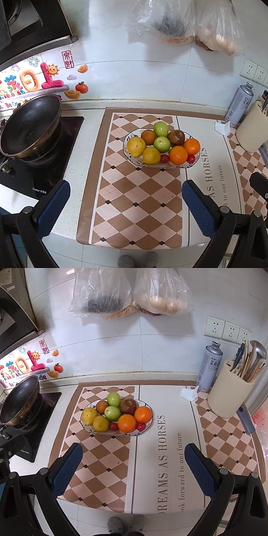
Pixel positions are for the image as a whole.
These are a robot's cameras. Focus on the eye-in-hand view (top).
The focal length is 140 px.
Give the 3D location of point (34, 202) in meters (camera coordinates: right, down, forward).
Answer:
(-0.343, 0.237, 0.335)

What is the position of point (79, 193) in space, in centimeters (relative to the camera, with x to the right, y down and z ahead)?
(-17.1, 18.8, 37.6)

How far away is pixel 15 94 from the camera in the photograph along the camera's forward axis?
535 mm

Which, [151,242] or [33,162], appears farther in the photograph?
[33,162]

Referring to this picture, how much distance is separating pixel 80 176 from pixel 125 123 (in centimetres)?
27.7

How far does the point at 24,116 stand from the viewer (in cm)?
45.9

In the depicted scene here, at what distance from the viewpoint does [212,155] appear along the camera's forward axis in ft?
1.53

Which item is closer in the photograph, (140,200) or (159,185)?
(140,200)

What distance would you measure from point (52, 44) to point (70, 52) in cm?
11.5

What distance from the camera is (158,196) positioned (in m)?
0.38

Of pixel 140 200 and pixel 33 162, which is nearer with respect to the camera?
pixel 140 200

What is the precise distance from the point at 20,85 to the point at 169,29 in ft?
2.38

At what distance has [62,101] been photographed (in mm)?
608

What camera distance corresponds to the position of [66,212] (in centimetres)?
33.2

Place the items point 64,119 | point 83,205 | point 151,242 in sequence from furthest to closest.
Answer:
point 64,119, point 83,205, point 151,242

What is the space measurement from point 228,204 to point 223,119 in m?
0.43

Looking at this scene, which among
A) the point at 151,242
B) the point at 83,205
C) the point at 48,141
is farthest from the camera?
the point at 48,141

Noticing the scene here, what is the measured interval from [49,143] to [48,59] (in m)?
0.35

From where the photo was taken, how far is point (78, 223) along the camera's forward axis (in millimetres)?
314

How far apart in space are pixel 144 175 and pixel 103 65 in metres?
0.43

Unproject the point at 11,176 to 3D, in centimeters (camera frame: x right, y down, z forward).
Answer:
(-52.0, 17.7, 38.0)

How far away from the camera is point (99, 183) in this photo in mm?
403

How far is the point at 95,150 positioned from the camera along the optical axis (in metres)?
0.48
